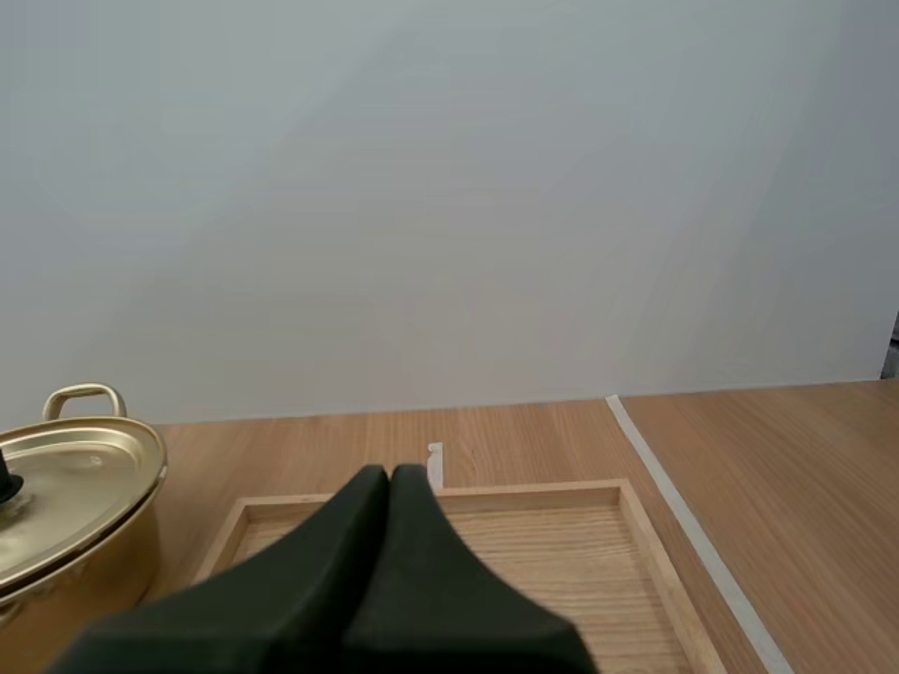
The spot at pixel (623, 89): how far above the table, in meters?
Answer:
0.261 m
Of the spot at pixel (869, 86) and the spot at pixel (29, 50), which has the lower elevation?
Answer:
the spot at pixel (869, 86)
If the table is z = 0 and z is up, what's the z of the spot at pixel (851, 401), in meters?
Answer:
0.000 m
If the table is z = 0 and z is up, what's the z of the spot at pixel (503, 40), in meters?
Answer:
0.297 m
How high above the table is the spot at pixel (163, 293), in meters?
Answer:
0.127 m
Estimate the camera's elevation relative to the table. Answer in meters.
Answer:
0.252 m
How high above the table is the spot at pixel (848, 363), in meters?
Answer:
0.019 m
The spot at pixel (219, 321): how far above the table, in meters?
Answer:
0.099 m
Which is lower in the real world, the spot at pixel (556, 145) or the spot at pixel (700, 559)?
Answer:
the spot at pixel (700, 559)
